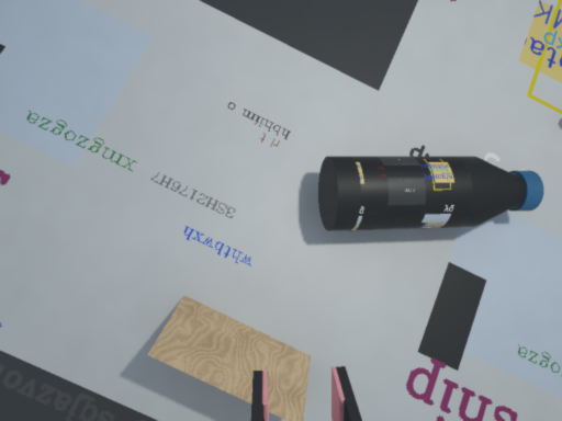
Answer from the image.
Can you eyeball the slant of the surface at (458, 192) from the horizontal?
14 deg
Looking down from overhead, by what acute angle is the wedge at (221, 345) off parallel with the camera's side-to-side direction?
25 deg
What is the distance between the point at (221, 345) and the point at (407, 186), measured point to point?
15.6 cm
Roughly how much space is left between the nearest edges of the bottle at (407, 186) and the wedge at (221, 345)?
8.3 cm
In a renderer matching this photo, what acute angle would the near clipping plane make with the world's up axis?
76 deg
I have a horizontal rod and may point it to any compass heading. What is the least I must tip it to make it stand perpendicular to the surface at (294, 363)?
38 deg
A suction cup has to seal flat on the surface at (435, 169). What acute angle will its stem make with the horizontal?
66 deg
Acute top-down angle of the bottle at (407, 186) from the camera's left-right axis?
3 deg
